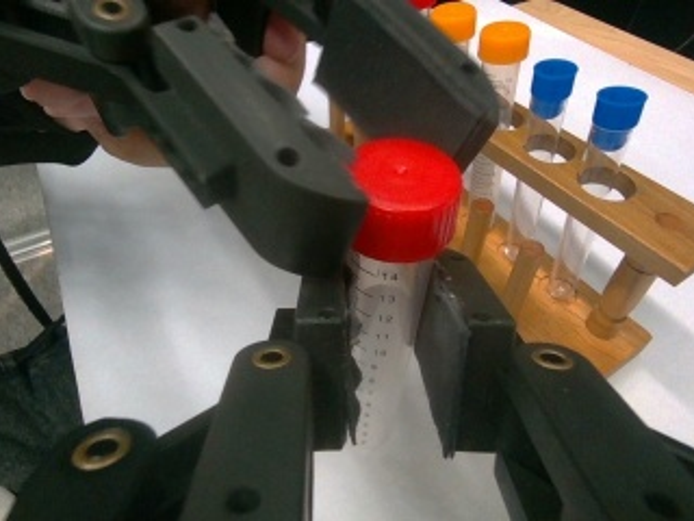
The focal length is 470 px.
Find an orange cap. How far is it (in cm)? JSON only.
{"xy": [506, 35], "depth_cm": 19.6}
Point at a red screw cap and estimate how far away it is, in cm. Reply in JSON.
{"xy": [406, 174], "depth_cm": 6.7}
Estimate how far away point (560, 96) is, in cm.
18.6
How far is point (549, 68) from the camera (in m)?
0.186
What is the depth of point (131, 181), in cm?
34.2
